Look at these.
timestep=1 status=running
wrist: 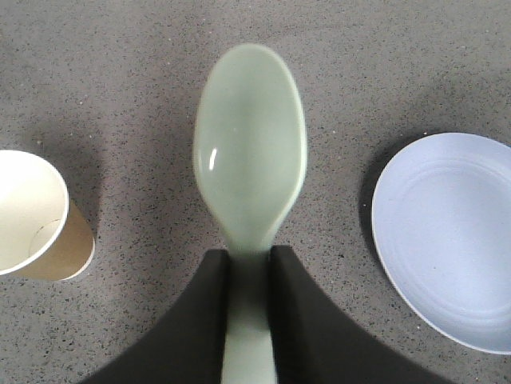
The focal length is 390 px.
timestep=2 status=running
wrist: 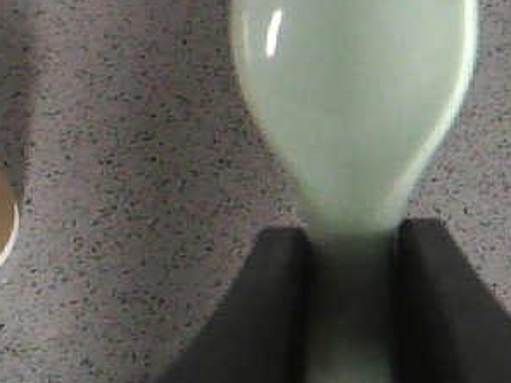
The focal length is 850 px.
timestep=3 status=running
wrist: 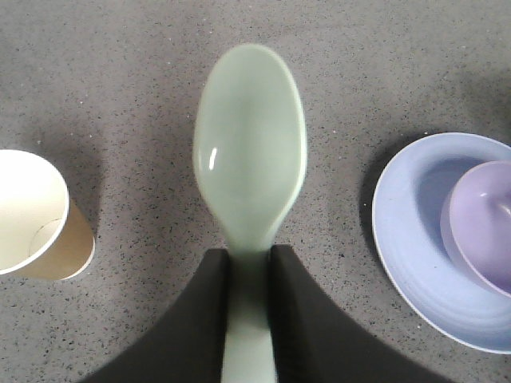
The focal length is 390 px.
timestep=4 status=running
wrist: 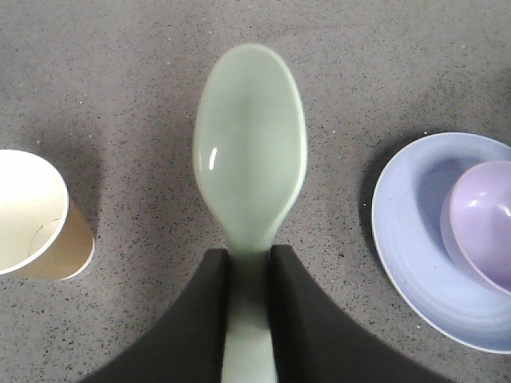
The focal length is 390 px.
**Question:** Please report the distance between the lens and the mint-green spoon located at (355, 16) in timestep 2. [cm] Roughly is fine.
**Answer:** 12 centimetres

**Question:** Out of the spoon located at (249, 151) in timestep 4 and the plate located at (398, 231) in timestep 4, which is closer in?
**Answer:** the spoon

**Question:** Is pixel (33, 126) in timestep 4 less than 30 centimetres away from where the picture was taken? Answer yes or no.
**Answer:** no

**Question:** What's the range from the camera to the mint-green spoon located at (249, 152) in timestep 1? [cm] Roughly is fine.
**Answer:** 12 centimetres

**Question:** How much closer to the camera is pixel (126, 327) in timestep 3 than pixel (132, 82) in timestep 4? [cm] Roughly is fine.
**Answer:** 11 centimetres

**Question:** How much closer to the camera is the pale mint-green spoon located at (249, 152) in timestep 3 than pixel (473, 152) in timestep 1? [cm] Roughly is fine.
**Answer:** 32 centimetres

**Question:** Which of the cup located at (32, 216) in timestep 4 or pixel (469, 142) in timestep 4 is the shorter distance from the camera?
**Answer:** the cup located at (32, 216) in timestep 4

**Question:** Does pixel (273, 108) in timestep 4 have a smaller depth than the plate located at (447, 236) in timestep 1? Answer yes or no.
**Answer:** yes

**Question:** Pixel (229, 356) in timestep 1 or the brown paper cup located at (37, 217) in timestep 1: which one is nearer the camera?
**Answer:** pixel (229, 356) in timestep 1

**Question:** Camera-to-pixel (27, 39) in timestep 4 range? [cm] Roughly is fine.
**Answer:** 48 centimetres

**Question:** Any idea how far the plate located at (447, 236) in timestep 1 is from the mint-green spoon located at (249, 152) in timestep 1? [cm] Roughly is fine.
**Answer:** 36 centimetres

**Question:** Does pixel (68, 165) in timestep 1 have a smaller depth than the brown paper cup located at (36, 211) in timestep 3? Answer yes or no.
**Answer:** no

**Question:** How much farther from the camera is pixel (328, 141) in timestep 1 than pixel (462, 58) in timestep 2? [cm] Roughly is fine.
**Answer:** 33 centimetres

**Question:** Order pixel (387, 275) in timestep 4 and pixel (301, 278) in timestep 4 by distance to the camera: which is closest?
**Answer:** pixel (301, 278) in timestep 4

